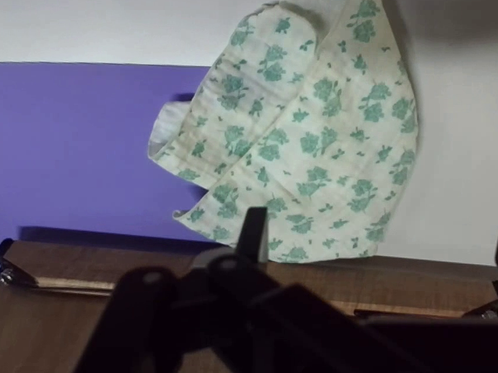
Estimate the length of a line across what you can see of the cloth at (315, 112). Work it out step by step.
Real span ≈ 15.8 cm
Edges: (210, 70), (415, 152)
Span in pixels = √((415 - 210)² + (152 - 70)²) = 221 px
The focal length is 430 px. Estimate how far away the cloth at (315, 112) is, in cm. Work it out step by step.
Distance = focal length × real span / span in pixels = 430 × 15.8 / 221 = 30.7 cm
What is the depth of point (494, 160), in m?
0.336
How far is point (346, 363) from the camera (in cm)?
7.3
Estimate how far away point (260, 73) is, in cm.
30.8
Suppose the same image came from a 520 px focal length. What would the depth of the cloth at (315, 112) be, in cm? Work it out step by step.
Distance = focal length × real span / span in pixels = 520 × 15.8 / 221 = 37.2 cm
